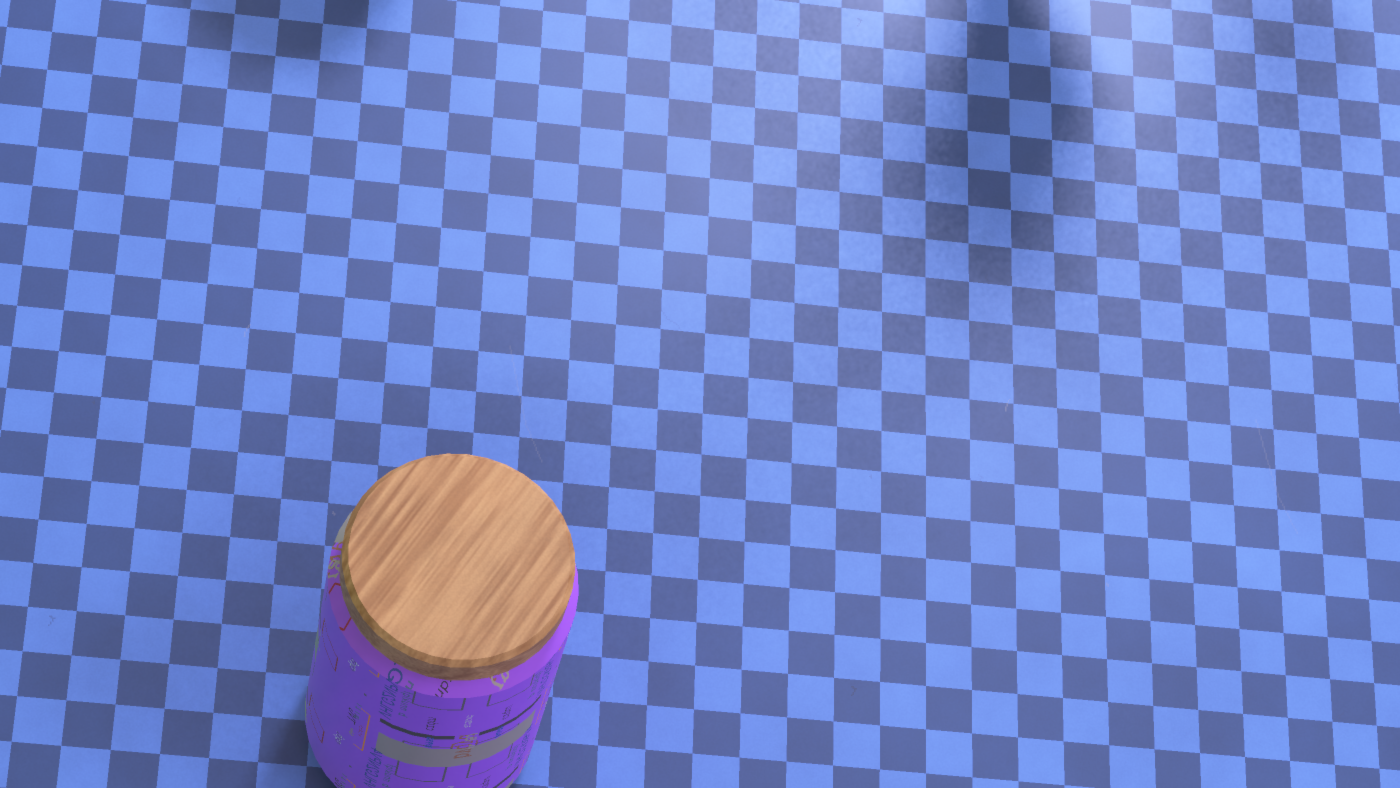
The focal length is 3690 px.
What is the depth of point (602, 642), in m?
1.367
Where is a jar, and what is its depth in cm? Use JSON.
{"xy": [440, 628], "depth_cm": 120.2}
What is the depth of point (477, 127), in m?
1.459
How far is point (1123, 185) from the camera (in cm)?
149.5
